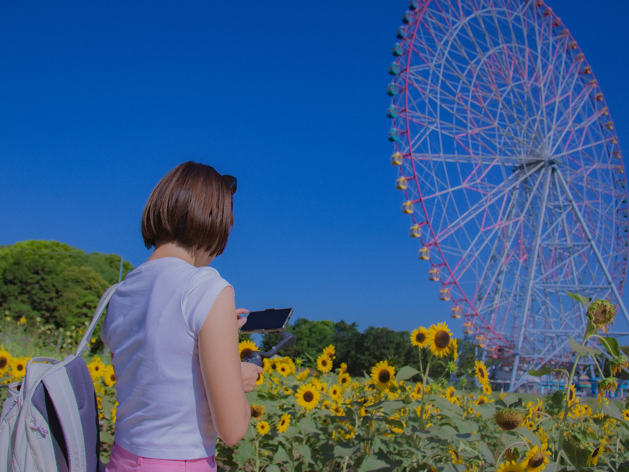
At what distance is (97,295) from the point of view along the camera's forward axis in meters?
23.5

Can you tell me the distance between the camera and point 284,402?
7.79 feet

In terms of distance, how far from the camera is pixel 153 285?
1.10 metres

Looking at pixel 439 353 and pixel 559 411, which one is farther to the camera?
pixel 559 411

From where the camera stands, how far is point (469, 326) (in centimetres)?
1421

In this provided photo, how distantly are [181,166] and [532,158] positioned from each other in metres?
15.6

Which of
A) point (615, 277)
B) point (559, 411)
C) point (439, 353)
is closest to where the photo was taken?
point (439, 353)

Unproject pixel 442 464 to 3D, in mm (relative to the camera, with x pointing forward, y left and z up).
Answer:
(1709, -446, -797)

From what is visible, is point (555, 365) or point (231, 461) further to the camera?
point (555, 365)

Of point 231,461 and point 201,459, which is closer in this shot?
point 201,459

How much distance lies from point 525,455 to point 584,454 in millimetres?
548

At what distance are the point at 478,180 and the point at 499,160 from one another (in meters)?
1.14

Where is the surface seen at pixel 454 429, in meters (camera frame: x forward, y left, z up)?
(1.76, -0.50, -0.69)

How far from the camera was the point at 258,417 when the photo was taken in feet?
7.48

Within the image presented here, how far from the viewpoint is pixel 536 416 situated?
2.90m

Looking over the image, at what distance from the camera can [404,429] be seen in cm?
186

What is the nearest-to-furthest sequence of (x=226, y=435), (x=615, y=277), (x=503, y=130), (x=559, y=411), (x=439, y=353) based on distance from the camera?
1. (x=226, y=435)
2. (x=439, y=353)
3. (x=559, y=411)
4. (x=503, y=130)
5. (x=615, y=277)

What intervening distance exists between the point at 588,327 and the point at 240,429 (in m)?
1.03

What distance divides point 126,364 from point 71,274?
2609cm

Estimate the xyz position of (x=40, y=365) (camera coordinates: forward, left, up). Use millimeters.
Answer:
(1175, 648, -307)

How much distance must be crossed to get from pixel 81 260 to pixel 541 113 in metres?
31.9

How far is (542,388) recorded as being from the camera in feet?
51.4

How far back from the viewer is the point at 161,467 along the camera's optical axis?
1062 mm
